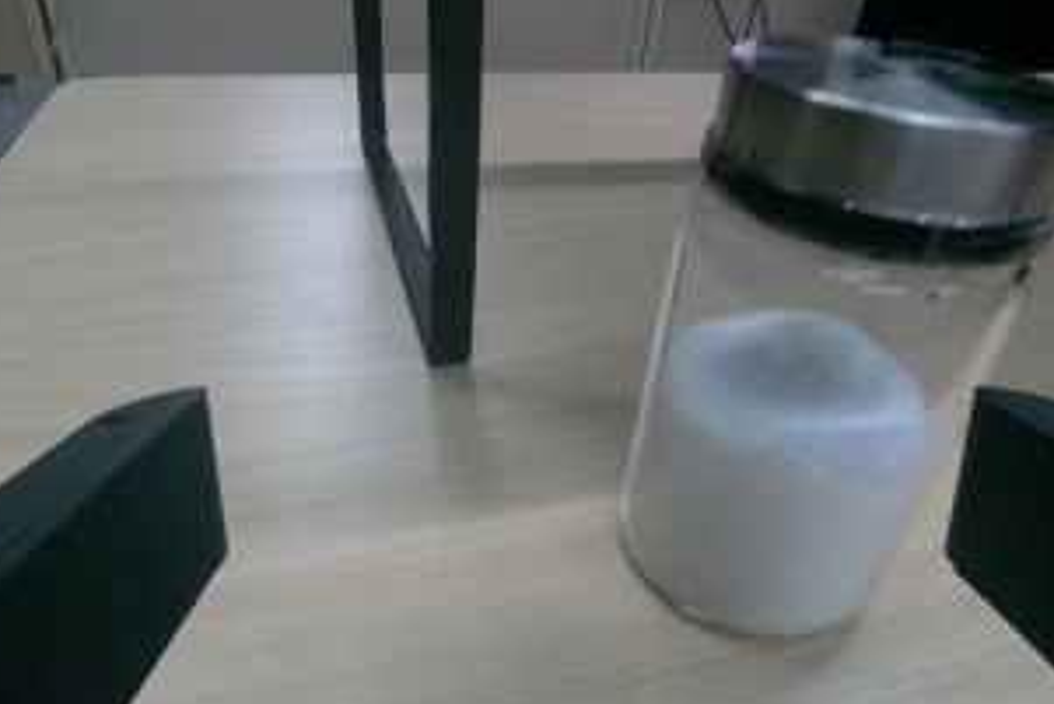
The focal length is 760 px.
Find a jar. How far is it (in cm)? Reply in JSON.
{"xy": [810, 408], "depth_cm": 11.7}
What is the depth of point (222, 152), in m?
0.33
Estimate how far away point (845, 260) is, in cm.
10.3
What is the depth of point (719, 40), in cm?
171.0
